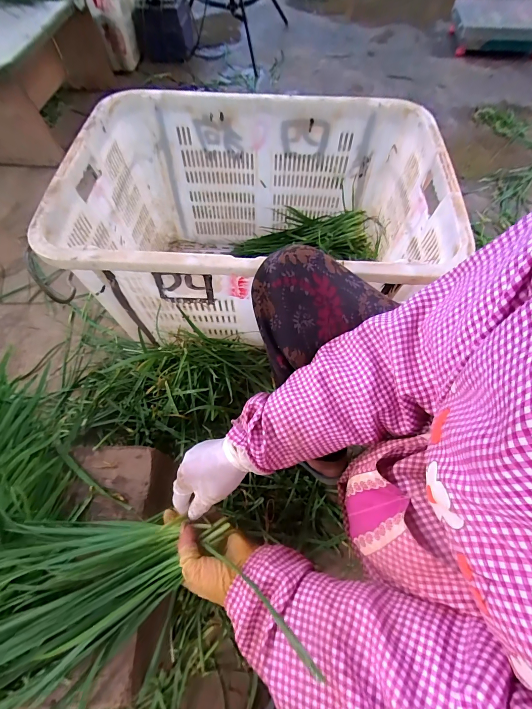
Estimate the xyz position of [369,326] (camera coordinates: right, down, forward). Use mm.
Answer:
(113, -30, 343)

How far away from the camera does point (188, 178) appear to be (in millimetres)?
802

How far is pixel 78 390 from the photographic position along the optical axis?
723 millimetres

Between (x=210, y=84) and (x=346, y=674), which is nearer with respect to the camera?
(x=346, y=674)

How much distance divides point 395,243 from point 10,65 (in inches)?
41.14

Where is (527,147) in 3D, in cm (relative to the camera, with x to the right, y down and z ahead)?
(98.5, -77.8, 121.3)

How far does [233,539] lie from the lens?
1.198 ft

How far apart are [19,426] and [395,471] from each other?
20.43 inches

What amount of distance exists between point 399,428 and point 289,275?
21.1 centimetres

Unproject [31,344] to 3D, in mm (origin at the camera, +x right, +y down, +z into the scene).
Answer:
(-594, -23, 790)

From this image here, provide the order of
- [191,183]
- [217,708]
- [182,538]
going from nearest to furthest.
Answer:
[182,538]
[217,708]
[191,183]

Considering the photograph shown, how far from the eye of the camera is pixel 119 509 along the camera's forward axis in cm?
43.5

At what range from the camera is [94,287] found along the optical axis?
21.53 inches

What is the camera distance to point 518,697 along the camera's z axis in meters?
0.19

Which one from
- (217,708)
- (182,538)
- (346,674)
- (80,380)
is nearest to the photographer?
(346,674)

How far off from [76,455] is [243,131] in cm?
71.4

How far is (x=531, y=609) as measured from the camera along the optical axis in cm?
15.7

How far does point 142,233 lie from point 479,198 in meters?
1.11

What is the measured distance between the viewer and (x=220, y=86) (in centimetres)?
134.6

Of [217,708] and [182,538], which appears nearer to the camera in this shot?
[182,538]

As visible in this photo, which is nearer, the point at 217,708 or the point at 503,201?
the point at 217,708

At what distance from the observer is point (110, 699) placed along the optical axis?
34.6 cm
